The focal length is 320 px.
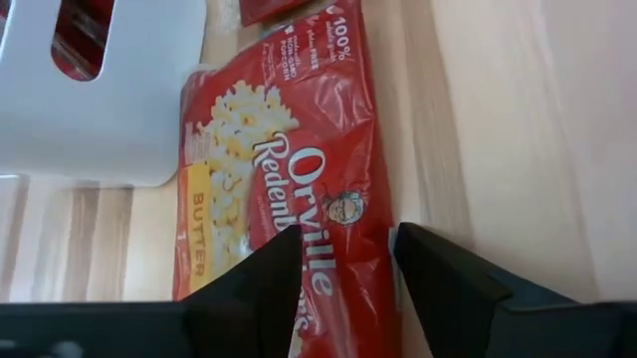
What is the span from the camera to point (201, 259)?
5.32 inches

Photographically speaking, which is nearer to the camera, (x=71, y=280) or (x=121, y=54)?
(x=121, y=54)

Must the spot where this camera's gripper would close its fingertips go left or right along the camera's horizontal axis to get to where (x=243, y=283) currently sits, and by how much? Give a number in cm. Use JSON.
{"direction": "left", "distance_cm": 2.6}

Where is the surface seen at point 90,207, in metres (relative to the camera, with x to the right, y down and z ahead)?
(-0.160, 0.018, 0.221)

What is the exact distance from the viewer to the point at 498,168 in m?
0.100

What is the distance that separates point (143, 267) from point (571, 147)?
8.11 inches

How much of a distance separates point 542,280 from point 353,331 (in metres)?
0.058

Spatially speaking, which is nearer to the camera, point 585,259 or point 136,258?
point 585,259

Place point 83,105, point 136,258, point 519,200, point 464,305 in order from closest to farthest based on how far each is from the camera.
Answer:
point 464,305, point 519,200, point 83,105, point 136,258

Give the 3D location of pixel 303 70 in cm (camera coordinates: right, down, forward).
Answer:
(-0.7, -4.3, 12.4)

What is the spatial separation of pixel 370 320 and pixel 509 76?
89mm

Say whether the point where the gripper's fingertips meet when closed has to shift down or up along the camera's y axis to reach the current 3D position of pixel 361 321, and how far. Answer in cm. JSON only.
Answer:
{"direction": "down", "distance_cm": 2.6}

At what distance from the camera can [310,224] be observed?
11.3 centimetres

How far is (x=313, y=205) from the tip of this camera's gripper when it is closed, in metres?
0.018

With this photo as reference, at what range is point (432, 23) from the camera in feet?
0.374

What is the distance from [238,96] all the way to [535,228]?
120 mm

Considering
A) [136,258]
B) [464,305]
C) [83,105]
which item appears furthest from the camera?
[136,258]

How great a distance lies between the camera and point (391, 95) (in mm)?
119

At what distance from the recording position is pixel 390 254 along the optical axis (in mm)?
106

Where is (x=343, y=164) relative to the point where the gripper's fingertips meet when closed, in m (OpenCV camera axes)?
(-0.002, -0.025, 0.002)

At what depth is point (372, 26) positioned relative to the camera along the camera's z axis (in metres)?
0.126

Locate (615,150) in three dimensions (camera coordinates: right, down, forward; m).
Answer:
(0.080, -0.008, 0.086)

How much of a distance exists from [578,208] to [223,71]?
0.143 meters

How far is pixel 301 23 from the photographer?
0.421 feet

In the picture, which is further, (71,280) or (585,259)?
(71,280)

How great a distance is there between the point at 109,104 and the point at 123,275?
0.107 meters

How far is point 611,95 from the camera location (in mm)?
88
